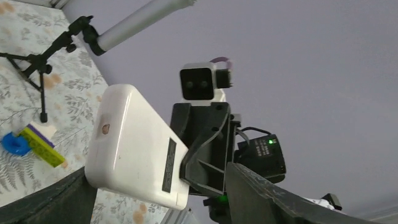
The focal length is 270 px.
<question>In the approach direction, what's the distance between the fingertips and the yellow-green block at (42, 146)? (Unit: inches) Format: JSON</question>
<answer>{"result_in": 8.9}</answer>
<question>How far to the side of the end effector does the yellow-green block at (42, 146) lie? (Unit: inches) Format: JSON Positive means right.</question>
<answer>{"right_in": -9.4}</answer>
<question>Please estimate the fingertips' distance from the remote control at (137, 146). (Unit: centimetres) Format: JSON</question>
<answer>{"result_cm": 2.5}</answer>
